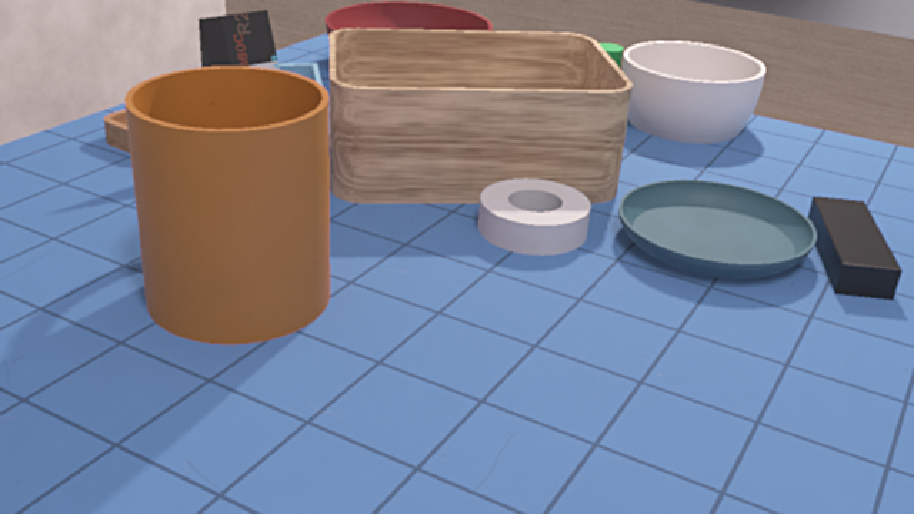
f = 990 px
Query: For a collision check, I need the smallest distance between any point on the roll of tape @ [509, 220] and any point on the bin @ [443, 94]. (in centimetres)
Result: 0.5 cm
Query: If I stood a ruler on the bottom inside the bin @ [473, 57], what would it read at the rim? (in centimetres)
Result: 7.0 cm
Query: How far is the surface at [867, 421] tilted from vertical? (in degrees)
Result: 90°
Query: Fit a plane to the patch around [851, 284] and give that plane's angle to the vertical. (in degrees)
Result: 0°
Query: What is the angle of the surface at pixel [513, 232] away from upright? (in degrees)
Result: 0°
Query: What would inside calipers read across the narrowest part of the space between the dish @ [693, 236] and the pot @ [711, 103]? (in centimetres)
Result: 10.4 cm
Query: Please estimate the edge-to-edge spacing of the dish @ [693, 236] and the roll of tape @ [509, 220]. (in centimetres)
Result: 1.7 cm
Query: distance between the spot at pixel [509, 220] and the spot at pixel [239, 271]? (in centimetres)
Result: 17.0 cm
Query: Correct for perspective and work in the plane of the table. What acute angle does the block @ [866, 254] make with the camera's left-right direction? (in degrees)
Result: 82°
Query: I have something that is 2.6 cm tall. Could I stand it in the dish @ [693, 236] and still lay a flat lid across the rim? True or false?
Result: False
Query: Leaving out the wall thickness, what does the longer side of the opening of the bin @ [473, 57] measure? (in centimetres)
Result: 17.8 cm
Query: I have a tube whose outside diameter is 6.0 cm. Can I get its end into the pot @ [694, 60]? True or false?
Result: True
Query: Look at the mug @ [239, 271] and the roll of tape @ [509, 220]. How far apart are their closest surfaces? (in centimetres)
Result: 10.3 cm
